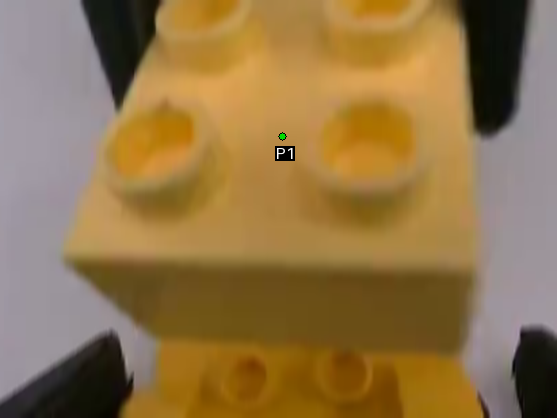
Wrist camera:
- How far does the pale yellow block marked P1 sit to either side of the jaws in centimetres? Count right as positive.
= -0.4
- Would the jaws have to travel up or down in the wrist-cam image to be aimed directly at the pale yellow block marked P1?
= up
